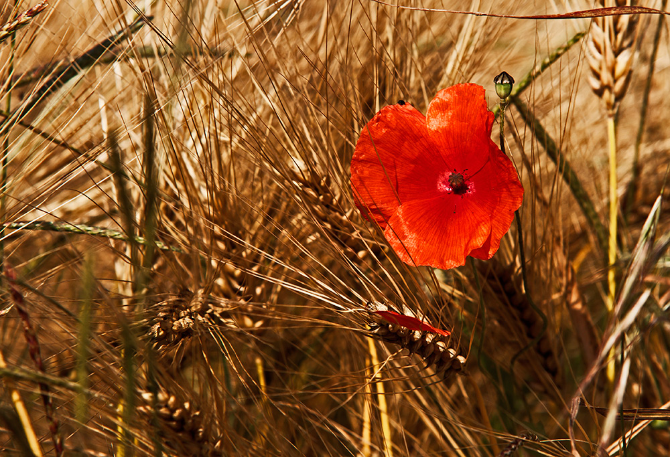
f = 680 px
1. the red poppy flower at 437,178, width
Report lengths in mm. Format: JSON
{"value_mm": 66}
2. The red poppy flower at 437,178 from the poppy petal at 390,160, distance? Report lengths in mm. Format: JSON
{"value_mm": 21}
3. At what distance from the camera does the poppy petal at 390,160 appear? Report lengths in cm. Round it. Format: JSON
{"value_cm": 27}
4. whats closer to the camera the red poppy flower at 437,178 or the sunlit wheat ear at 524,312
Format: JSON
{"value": "red poppy flower"}
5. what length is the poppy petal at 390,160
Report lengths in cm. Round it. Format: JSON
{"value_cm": 5}
